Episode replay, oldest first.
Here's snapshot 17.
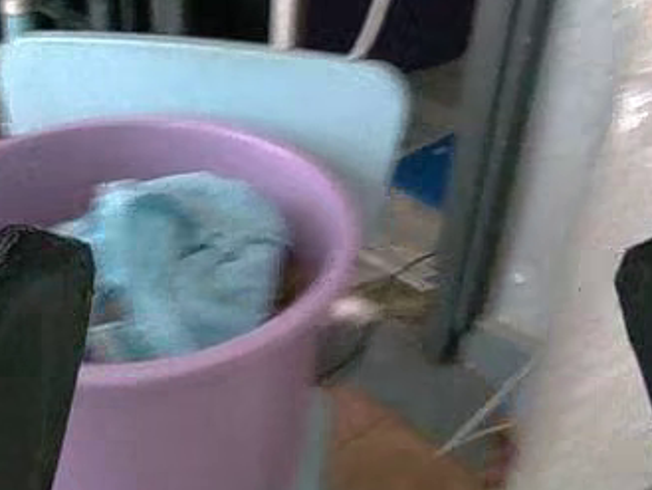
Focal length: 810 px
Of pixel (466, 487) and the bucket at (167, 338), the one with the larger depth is pixel (466, 487).
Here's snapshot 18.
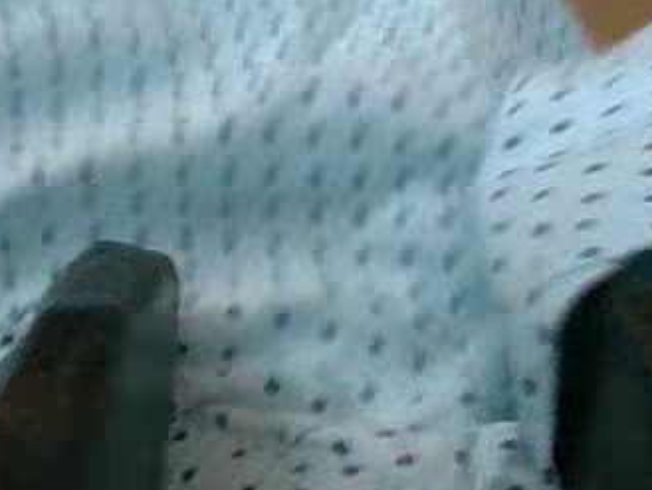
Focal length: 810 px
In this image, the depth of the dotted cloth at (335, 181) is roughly 11 centimeters.
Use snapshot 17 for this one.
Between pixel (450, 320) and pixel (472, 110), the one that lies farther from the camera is pixel (450, 320).
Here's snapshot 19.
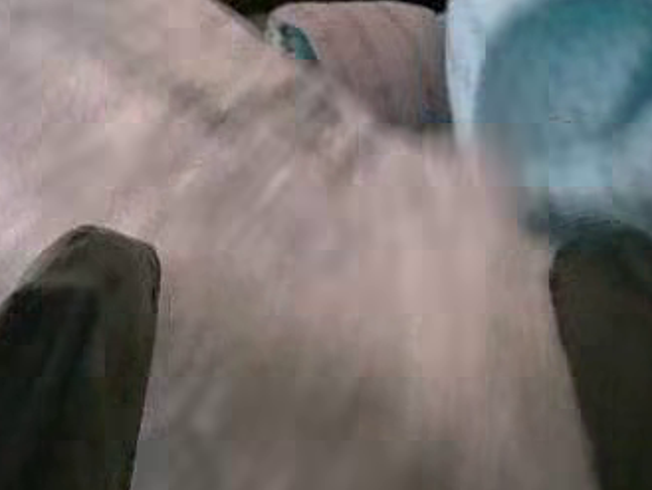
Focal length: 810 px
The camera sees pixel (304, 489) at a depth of 9 centimeters.
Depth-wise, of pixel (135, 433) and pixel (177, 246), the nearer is pixel (135, 433).
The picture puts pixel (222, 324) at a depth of 10 centimeters.
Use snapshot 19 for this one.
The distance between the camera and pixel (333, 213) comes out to 11 centimeters.
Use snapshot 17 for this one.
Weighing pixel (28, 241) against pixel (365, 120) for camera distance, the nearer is pixel (28, 241).
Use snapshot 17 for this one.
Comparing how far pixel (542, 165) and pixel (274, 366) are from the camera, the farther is pixel (542, 165).
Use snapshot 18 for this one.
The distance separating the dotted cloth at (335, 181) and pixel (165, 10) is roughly 4 centimeters.
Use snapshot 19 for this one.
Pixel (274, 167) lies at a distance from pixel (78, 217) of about 3 centimeters.
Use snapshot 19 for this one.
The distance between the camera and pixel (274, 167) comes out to 12 centimeters.
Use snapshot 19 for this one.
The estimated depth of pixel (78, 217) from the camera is 11 centimeters.
